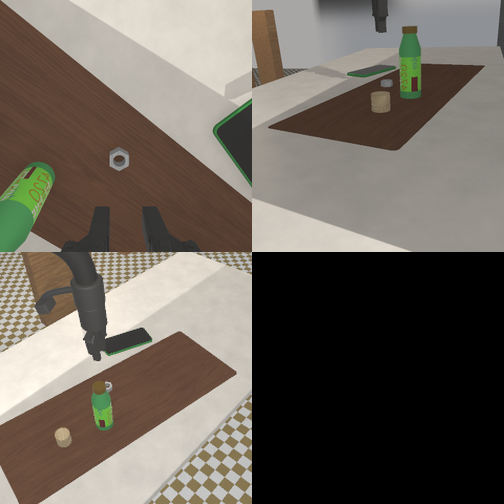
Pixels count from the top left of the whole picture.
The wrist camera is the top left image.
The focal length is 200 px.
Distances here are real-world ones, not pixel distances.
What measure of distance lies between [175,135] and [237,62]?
0.12 meters

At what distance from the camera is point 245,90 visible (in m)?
0.27

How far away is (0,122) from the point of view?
0.811ft

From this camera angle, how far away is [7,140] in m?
0.25

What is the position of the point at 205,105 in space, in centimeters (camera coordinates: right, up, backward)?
(10.4, 2.6, -26.8)

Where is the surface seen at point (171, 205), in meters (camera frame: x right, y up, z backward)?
(0.068, -0.119, -0.303)

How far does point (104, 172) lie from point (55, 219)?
0.352ft

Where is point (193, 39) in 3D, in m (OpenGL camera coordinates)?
(0.081, 0.104, -0.245)

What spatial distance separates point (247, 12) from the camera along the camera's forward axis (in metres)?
0.24

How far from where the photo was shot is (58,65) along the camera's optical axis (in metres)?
0.24

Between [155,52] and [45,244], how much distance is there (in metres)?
0.33

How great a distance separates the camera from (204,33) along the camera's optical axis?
0.24 m

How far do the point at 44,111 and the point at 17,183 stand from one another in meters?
0.09

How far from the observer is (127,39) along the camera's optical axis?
9.33 inches

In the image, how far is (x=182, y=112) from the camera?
26.7 centimetres

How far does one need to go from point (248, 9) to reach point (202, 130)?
0.15 meters

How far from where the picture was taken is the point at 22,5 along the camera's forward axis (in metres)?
0.22
